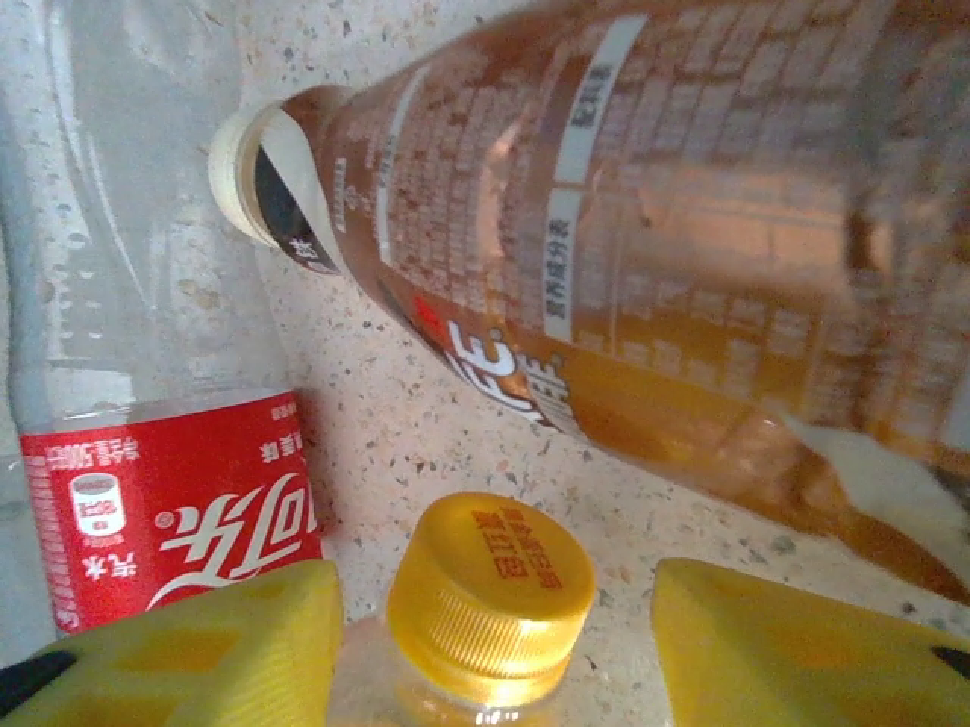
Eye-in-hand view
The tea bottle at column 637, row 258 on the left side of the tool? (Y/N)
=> N
